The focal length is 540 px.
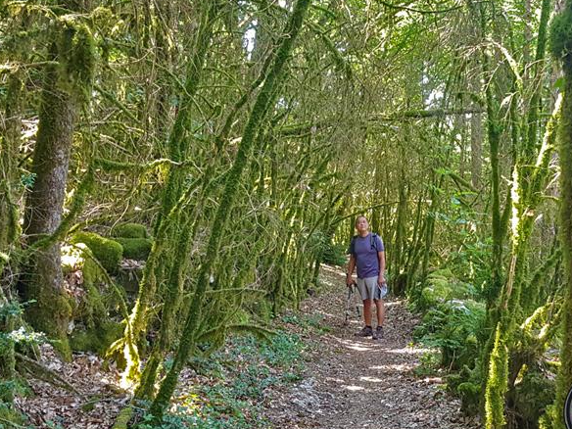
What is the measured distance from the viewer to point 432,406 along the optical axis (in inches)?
255

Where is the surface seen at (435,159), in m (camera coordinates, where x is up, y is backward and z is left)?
(1.33, -12.97, -3.60)

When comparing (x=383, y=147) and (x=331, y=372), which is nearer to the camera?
(x=331, y=372)

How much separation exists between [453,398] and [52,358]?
4640mm

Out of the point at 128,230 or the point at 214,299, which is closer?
the point at 214,299

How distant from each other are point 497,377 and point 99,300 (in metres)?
4.90

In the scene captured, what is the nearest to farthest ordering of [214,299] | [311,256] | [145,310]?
[145,310] → [214,299] → [311,256]

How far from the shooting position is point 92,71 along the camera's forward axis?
4.07 meters

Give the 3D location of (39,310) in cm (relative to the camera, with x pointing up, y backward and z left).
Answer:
(-107, -600, 274)

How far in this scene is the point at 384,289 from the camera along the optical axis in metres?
10.7

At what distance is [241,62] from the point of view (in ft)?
24.1

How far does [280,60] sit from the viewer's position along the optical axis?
4.80 metres

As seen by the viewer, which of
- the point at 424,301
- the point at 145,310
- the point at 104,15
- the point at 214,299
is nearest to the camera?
the point at 104,15

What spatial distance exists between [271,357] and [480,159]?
8281mm

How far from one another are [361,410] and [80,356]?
3556mm

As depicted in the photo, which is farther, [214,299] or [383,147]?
[383,147]

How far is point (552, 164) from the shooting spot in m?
5.46

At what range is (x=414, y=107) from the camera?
11507 millimetres

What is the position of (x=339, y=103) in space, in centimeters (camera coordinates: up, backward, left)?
(162, -786, -78)

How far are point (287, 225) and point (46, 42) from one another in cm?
608

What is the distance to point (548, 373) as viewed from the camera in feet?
15.6

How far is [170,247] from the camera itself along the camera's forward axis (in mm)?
6229

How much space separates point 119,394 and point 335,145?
5234 millimetres
